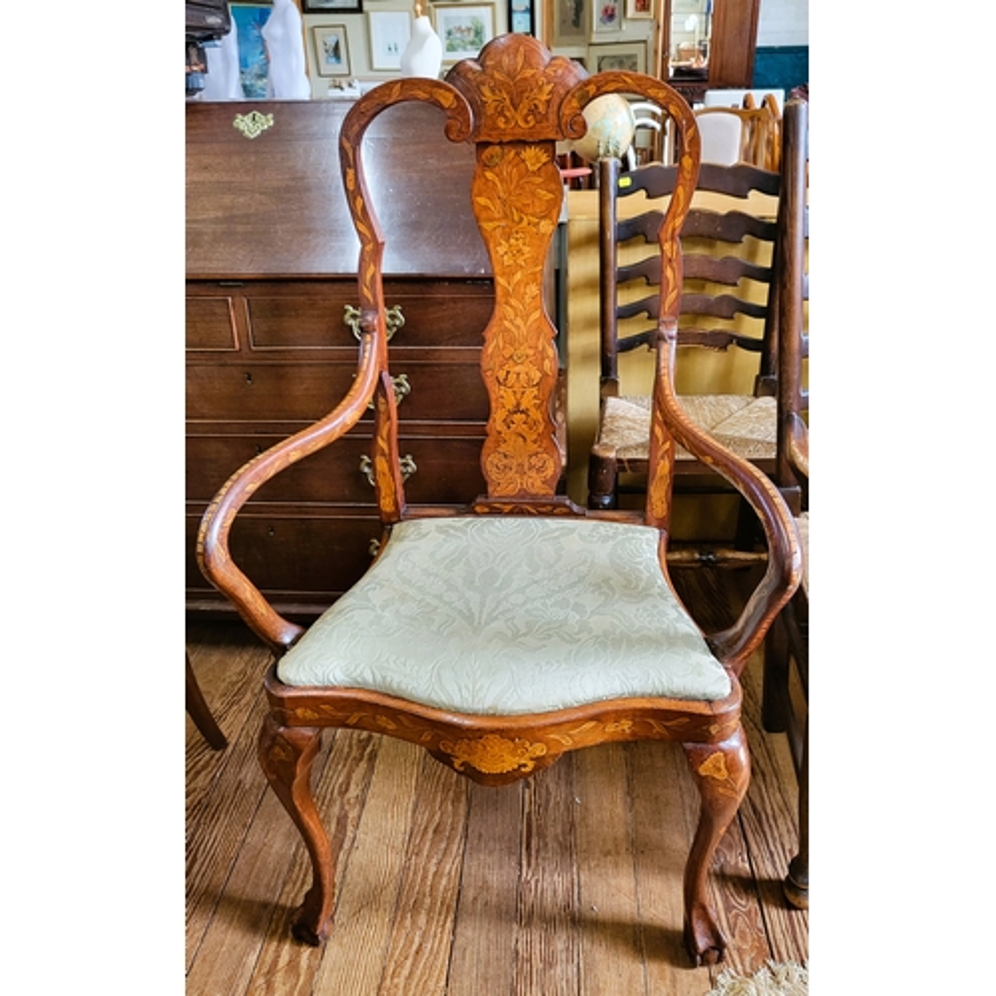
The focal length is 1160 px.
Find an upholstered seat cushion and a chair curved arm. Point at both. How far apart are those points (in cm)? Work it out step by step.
Upholstered seat cushion: pixel (512, 620), depth ≈ 144.4 cm
Chair curved arm: pixel (759, 502), depth ≈ 136.6 cm
Difference across the image ≈ 32.4 cm
Depth difference = 144.4 - 136.6 = 7.8 cm
Total distance = √(difference across the image² + depth difference²) = √(32.4² + 7.8²) = 33.3 cm
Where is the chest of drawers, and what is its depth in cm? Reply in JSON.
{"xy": [313, 341], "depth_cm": 194.9}
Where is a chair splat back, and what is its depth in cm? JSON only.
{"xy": [512, 240], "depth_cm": 160.9}
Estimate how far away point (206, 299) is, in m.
1.94
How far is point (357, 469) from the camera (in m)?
2.05
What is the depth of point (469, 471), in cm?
200.5
